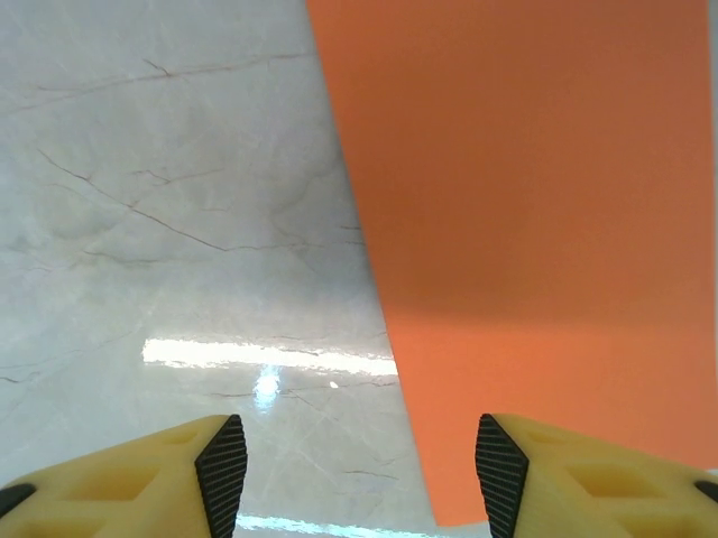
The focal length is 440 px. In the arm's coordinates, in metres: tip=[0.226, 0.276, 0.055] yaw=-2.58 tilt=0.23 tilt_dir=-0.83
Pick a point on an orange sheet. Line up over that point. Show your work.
Orange sheet: pixel (527, 137)
Going straight down, the gripper lands at: (365, 347)
Offset right in the image: about 0.046 m
Offset up in the image: about 0.063 m
Image right, in the arm's axes = (cos(yaw), sin(yaw)) = (cos(-2.58), sin(-2.58)) = (-0.846, -0.533)
Image up, in the arm's axes = (-sin(yaw), cos(yaw)) = (0.533, -0.846)
Move = offset right * image right + offset up * image up = 0.046 * (-0.846, -0.533) + 0.063 * (0.533, -0.846) = (-0.005, -0.078) m
Target = tip + move = (0.226, 0.276) + (-0.005, -0.078) = (0.221, 0.198) m
Distance to move = sqrt((-0.005)^2 + (-0.078)^2) = 0.078 m
Lined up before moving (within 0.02 m)? 0.078 >= 0.02, so no
